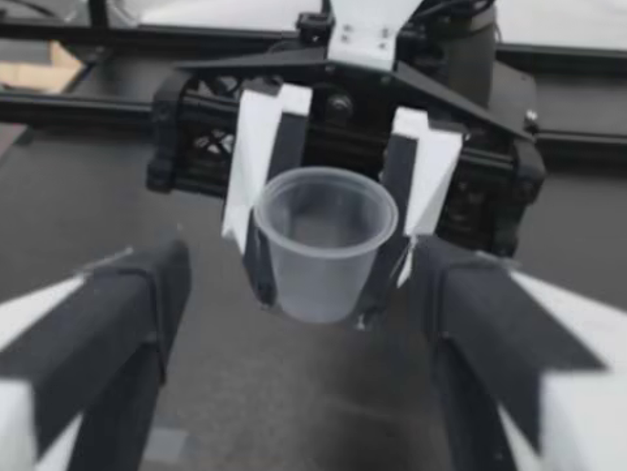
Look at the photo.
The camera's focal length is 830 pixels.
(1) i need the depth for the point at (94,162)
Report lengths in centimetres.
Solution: about 66.5 centimetres
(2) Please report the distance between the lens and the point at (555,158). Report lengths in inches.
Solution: about 26.7 inches
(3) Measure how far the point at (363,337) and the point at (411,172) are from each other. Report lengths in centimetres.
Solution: about 23.4 centimetres
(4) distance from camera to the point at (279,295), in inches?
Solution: about 9.6 inches
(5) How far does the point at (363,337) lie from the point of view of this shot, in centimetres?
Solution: about 49.4 centimetres
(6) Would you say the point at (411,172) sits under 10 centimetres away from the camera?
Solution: no
